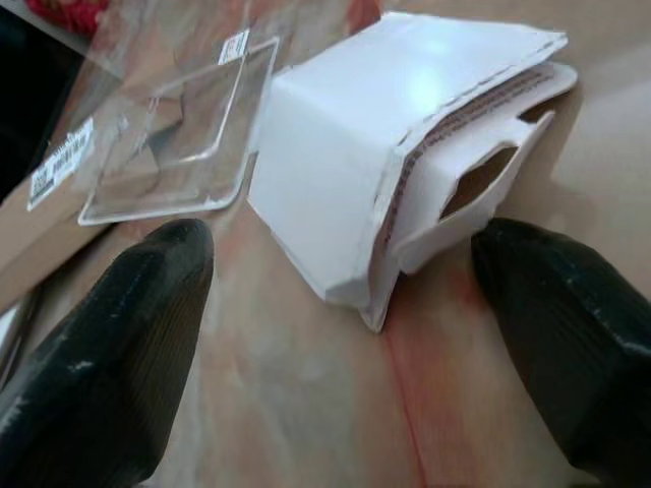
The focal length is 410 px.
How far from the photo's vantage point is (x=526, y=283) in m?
0.077

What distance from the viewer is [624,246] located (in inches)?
3.37

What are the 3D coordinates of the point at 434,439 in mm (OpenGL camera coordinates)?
(27, -48, -99)

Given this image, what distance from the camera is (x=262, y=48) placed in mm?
240

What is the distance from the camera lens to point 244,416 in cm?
14.8

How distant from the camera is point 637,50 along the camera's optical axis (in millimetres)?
97

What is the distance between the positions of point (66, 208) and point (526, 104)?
14.16 inches

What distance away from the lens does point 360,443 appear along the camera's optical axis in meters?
0.112

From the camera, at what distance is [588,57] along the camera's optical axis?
0.343ft

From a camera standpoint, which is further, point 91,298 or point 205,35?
point 205,35

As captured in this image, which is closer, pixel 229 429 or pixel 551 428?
pixel 551 428

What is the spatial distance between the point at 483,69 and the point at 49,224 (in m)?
0.375

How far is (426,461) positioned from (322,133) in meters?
0.090

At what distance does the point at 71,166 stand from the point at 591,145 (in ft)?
1.344

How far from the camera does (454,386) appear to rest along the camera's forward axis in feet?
0.327

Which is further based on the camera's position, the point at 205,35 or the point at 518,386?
the point at 205,35

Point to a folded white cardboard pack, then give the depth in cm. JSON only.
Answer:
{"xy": [408, 142], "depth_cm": 9.2}

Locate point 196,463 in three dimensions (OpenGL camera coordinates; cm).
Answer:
(-4.9, -8.6, -15.9)
